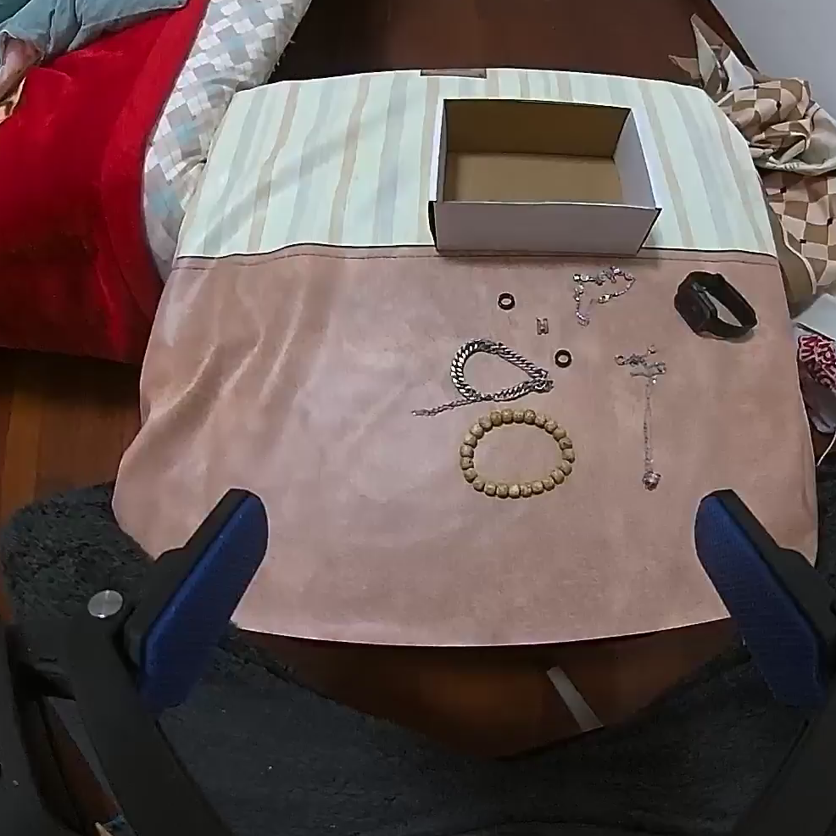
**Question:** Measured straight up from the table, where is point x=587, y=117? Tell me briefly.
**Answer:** Measured up from the table, point x=587, y=117 is at 5.4 centimetres.

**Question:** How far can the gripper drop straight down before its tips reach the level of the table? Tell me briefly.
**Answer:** To bring its tips level with the table, the hand must descend 25.0 centimetres.

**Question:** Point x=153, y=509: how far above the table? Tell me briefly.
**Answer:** Measured up from the table, point x=153, y=509 is at 0.0 centimetres.

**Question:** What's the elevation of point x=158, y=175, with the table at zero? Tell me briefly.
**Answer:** Point x=158, y=175 is 1.9 centimetres above the table.

